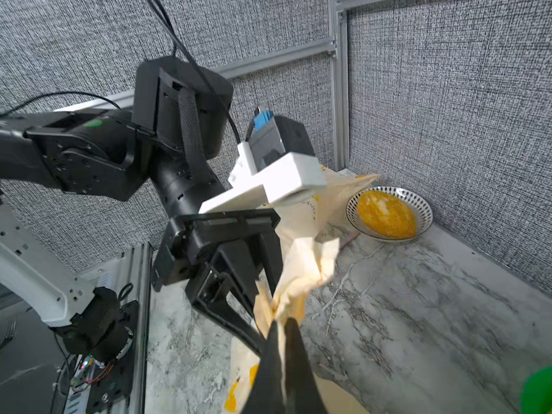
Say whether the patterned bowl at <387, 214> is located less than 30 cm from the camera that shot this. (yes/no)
no
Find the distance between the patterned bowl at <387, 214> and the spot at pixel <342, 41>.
approx. 51.1 cm
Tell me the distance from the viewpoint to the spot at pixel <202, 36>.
approx. 59.2 cm
